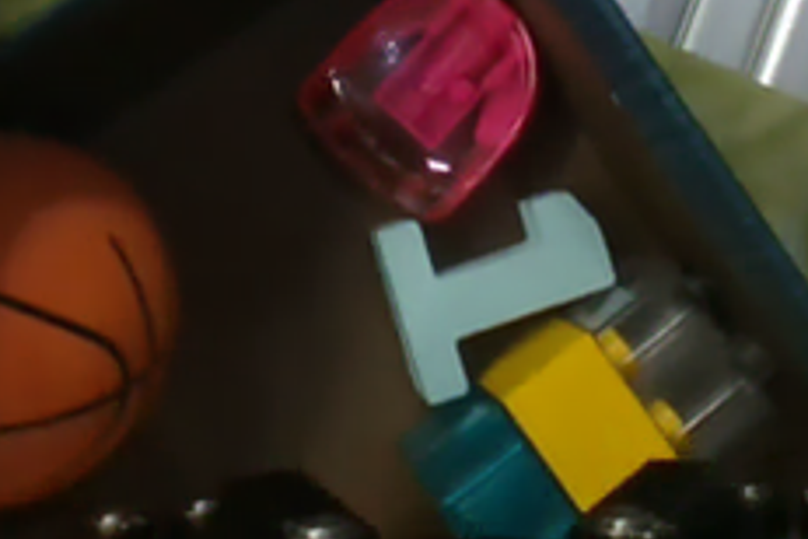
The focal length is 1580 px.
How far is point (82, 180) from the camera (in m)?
0.249
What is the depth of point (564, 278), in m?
0.292
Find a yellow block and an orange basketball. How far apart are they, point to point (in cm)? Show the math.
Yellow block: at (550, 379), depth ≈ 27.7 cm
Orange basketball: at (54, 306), depth ≈ 23.6 cm
Difference in the image plane ≈ 7.8 cm
Depth difference = 27.7 - 23.6 = 4.1 cm
Distance = √(difference in the image plane² + depth difference²) = √(7.8² + 4.1²) = 8.8 cm
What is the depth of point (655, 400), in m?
0.280
